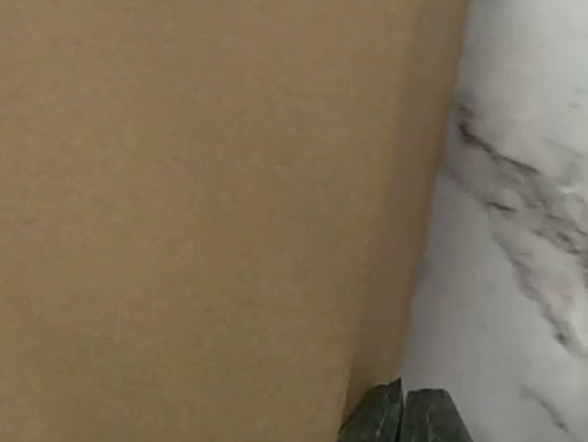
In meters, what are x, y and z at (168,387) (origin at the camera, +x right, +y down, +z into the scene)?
(-0.020, 0.027, 0.136)

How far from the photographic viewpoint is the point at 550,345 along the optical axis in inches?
6.78

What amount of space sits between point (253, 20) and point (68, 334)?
58 mm

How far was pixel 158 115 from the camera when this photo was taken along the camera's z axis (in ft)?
0.467

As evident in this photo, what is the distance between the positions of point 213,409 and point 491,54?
9.5 cm

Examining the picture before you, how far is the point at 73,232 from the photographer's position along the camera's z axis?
0.469ft

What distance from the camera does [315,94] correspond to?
13.8 centimetres

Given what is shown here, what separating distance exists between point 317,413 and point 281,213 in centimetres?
3.2

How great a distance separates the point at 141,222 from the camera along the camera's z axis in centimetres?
14.1

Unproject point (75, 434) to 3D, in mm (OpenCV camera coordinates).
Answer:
(-34, 34, 138)

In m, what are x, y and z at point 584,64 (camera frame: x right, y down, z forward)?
(0.061, -0.033, 0.172)

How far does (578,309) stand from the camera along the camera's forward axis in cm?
17.1

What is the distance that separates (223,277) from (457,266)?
0.202 ft

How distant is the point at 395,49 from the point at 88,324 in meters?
0.066

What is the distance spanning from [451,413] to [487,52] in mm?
87

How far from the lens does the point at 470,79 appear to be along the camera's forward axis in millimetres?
178

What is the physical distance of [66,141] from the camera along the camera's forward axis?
145 mm

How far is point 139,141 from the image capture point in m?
0.142
